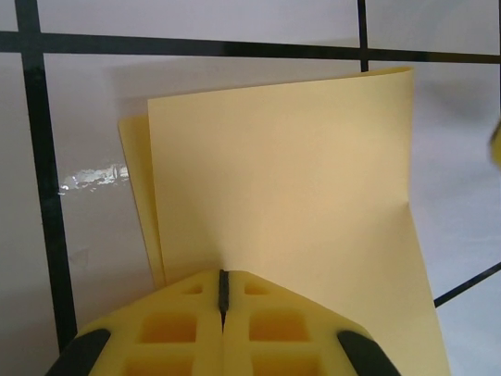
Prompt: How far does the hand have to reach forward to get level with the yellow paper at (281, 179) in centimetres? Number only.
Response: 2

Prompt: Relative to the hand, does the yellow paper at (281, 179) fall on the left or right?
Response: right

